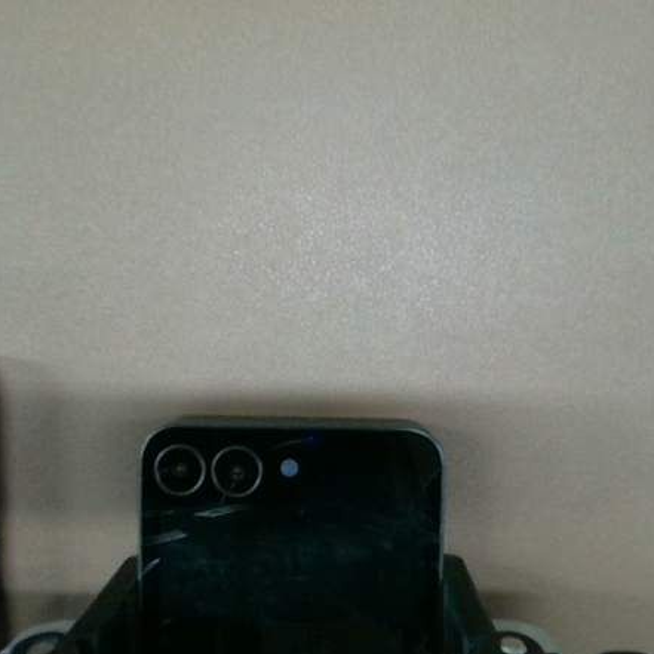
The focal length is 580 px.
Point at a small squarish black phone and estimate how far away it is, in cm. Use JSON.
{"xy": [292, 549], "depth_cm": 12.7}
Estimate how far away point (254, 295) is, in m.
0.145
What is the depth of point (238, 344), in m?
0.146
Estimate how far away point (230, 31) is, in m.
0.143
